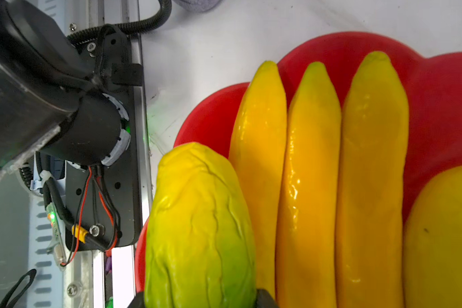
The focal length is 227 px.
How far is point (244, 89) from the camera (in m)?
0.15
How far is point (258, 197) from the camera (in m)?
0.12
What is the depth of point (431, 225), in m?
0.12
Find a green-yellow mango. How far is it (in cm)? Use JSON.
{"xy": [198, 238], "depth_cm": 7.9}
